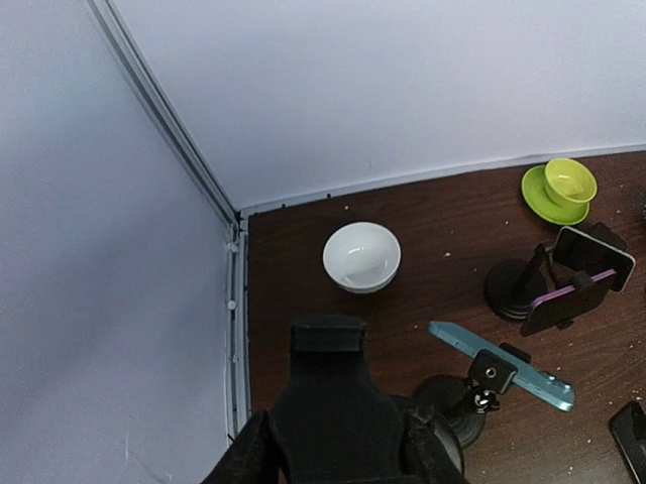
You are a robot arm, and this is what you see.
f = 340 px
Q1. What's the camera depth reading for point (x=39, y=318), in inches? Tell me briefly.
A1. About 9 inches.

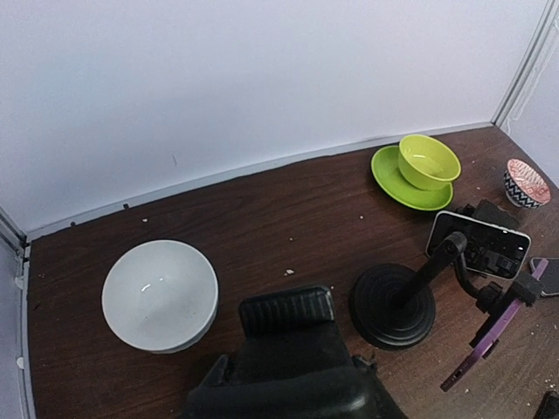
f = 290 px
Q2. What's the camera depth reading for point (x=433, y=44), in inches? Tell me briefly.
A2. About 17 inches.

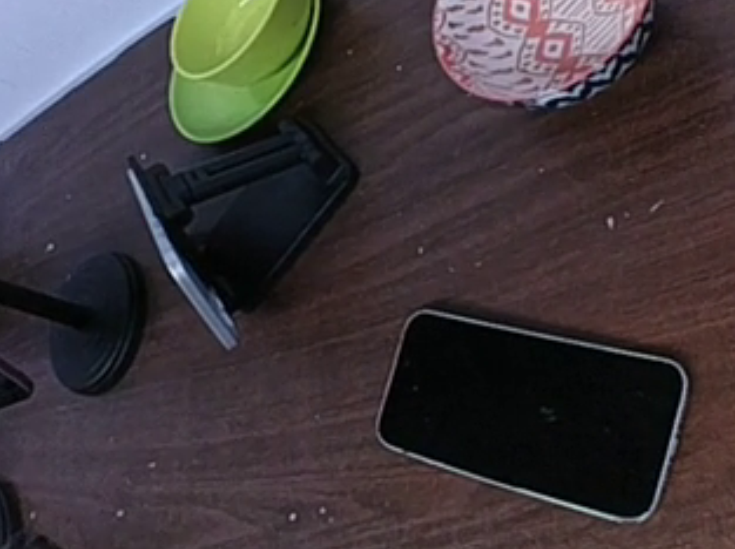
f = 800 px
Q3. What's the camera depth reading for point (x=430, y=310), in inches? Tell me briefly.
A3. About 16 inches.

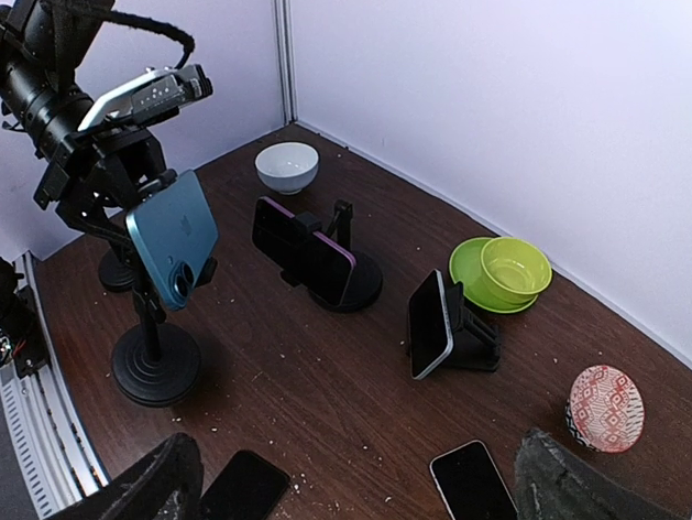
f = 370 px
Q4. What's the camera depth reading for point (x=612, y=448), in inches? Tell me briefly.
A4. About 13 inches.

